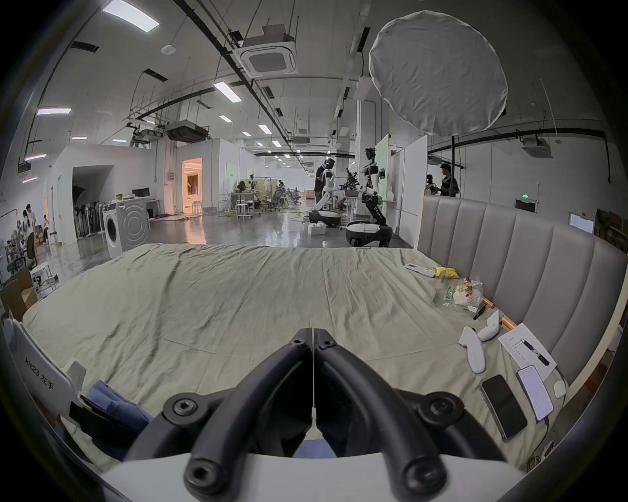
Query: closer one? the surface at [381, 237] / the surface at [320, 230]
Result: the surface at [381, 237]
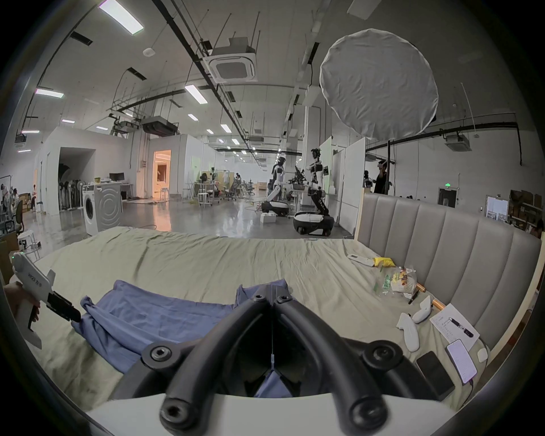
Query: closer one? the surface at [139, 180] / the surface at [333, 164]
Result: the surface at [333, 164]
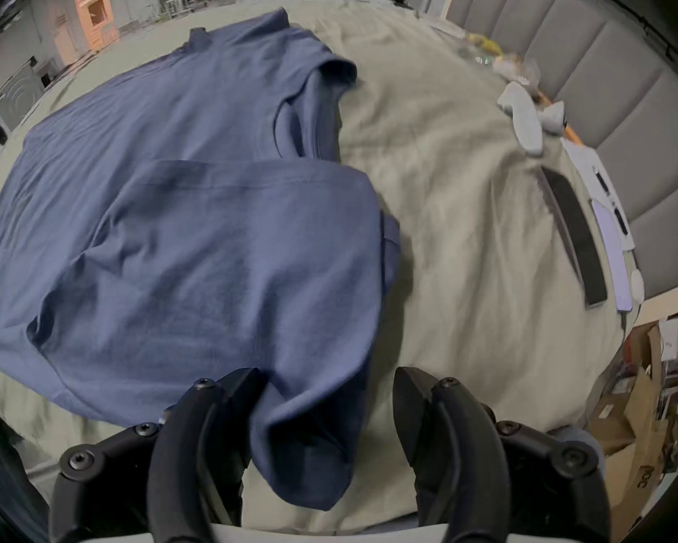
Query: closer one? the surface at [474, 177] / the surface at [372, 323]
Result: the surface at [372, 323]
